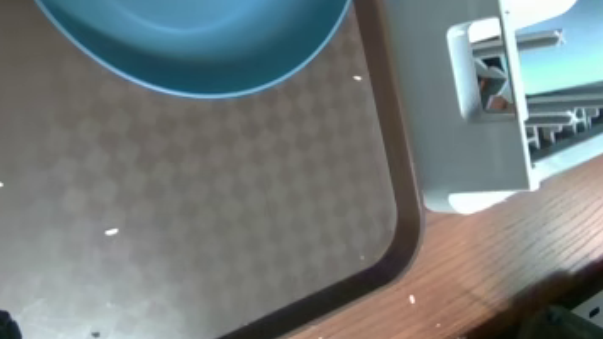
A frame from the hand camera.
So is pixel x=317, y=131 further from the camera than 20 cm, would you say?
yes
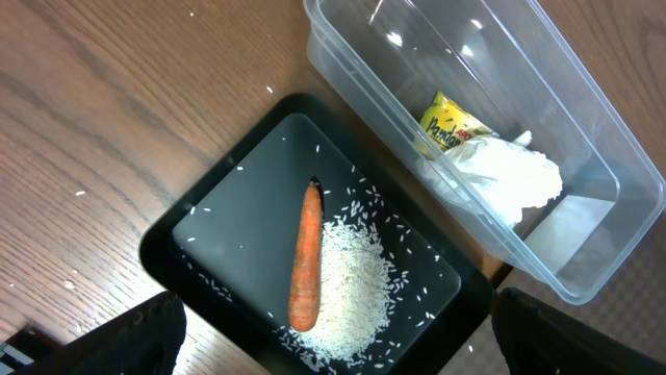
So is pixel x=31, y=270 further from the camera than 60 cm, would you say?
no
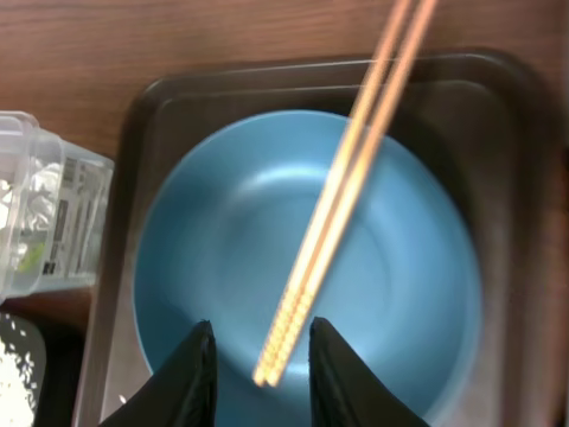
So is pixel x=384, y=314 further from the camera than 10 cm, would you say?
yes
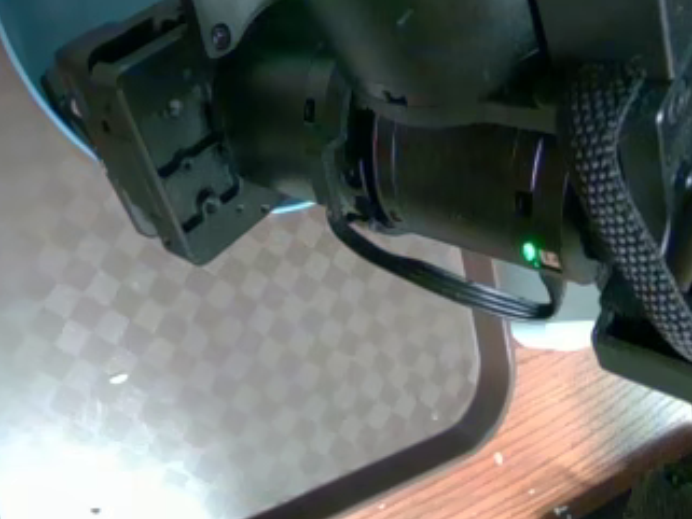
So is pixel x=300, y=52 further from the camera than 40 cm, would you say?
no
